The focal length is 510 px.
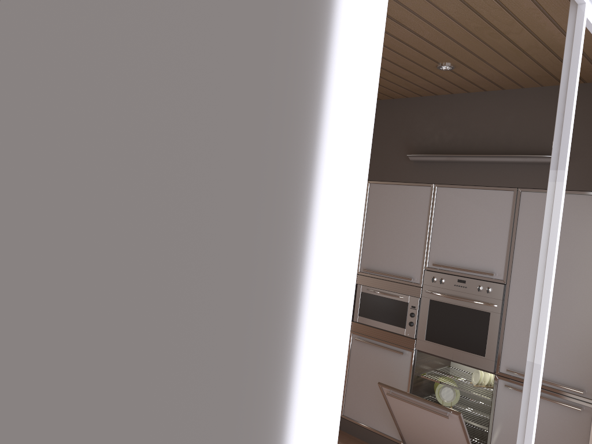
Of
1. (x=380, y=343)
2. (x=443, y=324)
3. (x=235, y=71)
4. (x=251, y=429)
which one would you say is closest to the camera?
(x=235, y=71)

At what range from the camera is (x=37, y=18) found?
0.44m

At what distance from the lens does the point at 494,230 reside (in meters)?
3.43

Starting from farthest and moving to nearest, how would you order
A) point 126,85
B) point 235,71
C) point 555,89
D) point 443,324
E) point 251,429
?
point 443,324, point 555,89, point 251,429, point 235,71, point 126,85

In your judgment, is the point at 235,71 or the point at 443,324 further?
the point at 443,324

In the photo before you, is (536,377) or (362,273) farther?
(362,273)

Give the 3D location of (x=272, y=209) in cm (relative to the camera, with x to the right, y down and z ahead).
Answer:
(-3, -2, 67)

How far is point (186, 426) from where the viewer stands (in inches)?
23.6

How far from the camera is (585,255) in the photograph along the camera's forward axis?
3.05m

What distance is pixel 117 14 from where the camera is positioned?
492 millimetres

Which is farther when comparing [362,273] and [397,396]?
[362,273]

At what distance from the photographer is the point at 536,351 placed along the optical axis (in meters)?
1.62

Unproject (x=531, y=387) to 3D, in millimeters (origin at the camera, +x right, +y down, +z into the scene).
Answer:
(747, 525, 1631)

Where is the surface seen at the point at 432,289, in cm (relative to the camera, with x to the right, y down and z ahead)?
(99, 49, 370)

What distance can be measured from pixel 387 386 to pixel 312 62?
3063mm

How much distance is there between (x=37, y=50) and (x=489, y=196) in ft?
11.1

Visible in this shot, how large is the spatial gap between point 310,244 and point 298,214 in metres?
0.05

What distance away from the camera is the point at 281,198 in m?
0.67

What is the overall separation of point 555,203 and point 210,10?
1.40m

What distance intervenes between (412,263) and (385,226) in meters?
0.37

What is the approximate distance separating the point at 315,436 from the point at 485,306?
2928 mm

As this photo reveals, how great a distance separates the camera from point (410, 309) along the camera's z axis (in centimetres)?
382

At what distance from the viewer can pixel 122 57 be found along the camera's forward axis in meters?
0.50
